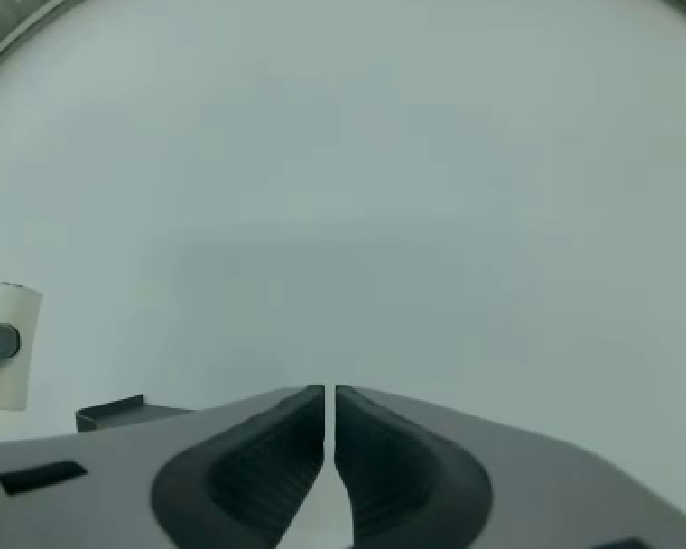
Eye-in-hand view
I need to know: is point <177, 168> nearer the camera than point <544, 311> is? True or false?
=> false
Point <417, 179>: more than 58 centimetres from the lens or not? True or false?
=> false
Now find how far point <177, 168> is from point <360, 282>. Answer in cm. Round it.
=> about 27 centimetres
